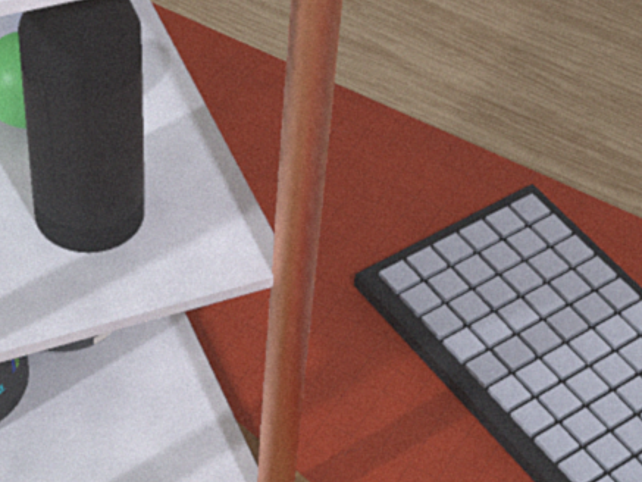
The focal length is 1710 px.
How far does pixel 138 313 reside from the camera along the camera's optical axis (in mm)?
699

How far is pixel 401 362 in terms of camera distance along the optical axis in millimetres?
924

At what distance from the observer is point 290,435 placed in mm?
795

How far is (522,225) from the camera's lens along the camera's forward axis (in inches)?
38.36

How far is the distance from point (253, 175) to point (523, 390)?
0.22 meters

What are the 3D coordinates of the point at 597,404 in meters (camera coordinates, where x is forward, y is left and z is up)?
(0.893, -0.144, -0.086)

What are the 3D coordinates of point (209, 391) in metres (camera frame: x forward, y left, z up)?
(0.895, 0.058, -0.079)

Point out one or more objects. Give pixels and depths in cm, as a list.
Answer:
- bottle [84,119]: 66.1 cm

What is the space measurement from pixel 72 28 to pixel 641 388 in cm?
40.5

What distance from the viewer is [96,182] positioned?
68.8cm

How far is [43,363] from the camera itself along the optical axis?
900 millimetres

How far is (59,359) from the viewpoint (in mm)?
902

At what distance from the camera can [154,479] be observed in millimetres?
856
